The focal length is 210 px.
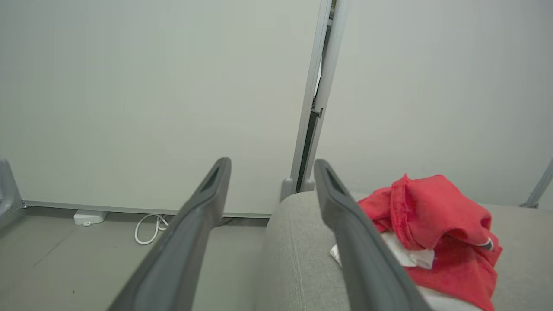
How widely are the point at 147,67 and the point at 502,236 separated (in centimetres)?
89.7

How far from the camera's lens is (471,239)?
0.190 meters

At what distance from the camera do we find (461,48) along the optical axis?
62.9cm

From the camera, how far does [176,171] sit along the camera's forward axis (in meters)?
0.709

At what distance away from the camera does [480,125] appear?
74.7cm

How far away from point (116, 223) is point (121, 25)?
0.667 meters

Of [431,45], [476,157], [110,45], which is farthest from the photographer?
[476,157]

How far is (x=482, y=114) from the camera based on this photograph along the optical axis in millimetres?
728

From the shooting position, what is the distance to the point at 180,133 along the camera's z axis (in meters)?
0.662

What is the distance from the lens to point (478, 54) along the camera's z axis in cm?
64.1

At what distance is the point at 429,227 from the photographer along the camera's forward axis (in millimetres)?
210

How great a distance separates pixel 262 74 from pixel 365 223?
61.0 cm

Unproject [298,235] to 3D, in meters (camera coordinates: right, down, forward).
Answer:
(0.041, 0.138, 0.363)

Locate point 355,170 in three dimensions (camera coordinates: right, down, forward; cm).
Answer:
(30.0, 5.7, 77.6)

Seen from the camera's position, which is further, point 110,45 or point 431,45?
point 431,45

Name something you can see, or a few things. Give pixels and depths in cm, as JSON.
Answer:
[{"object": "seat", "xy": [294, 259], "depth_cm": 32.1}]

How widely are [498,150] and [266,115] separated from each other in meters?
0.939

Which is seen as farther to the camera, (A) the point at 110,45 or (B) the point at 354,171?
(B) the point at 354,171
